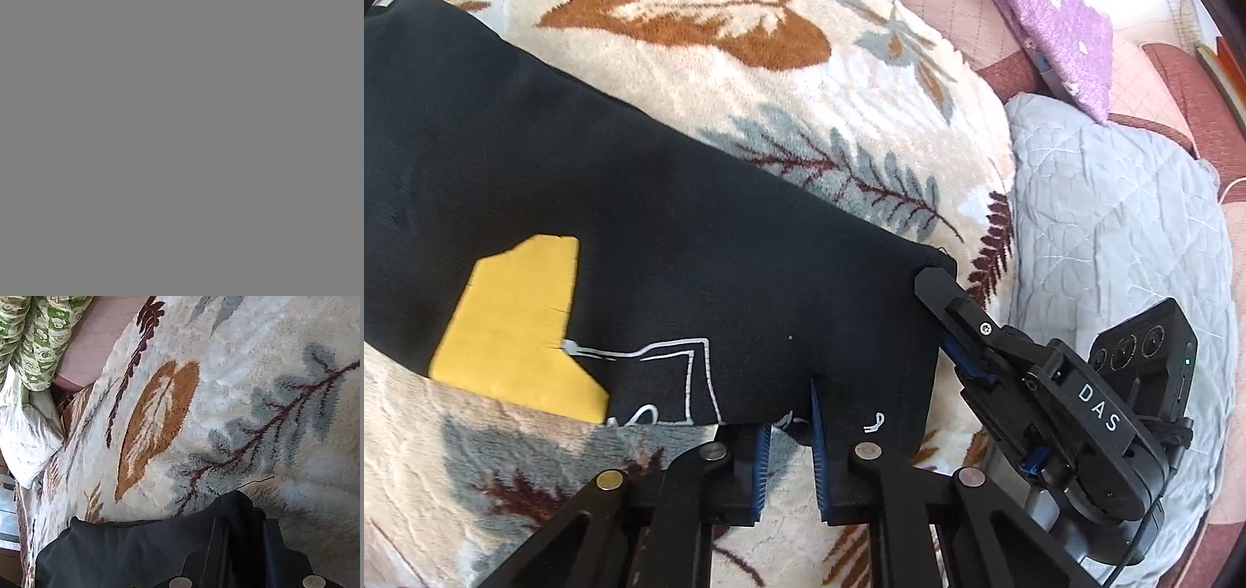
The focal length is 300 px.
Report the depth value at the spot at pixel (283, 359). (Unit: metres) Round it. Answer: 0.16
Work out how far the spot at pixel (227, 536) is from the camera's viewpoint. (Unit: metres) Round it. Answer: 0.10
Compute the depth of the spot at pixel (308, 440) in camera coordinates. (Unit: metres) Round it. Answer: 0.13
